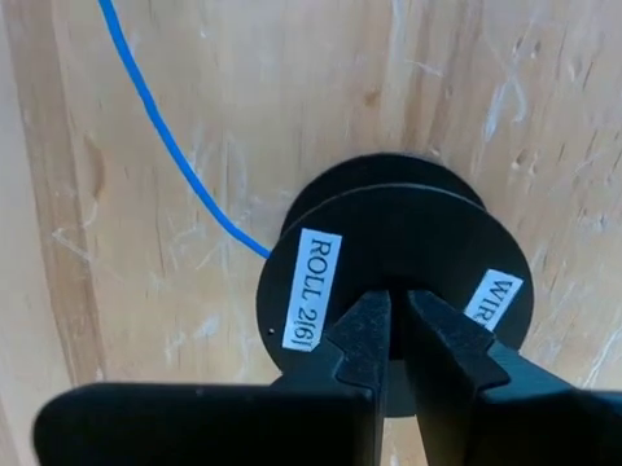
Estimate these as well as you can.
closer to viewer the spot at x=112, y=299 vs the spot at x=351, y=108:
the spot at x=351, y=108
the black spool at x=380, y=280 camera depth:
4.2 inches
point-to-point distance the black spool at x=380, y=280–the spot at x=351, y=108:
1.9 inches
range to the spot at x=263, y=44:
4.4 inches
